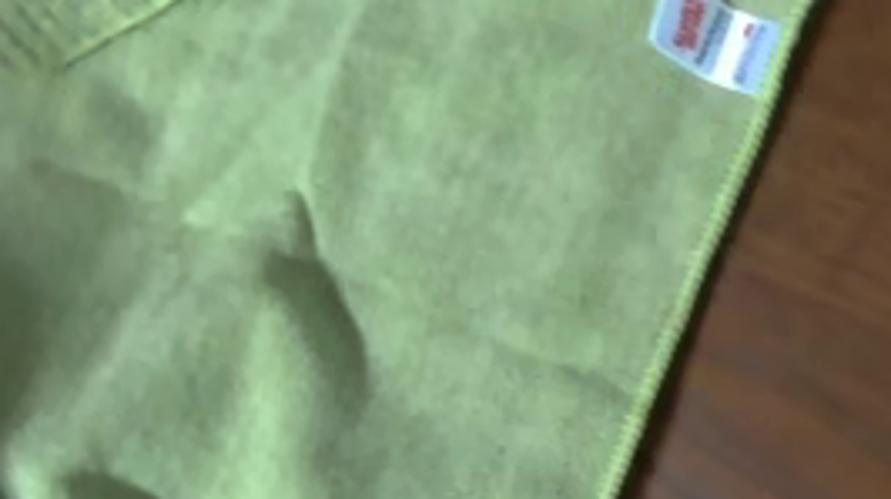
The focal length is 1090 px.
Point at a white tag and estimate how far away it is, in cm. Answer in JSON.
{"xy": [708, 38], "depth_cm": 31.2}
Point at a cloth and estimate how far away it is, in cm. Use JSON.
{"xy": [323, 169], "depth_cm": 34.2}
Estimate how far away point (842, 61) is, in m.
0.303
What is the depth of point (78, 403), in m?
0.359
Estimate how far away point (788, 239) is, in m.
0.305
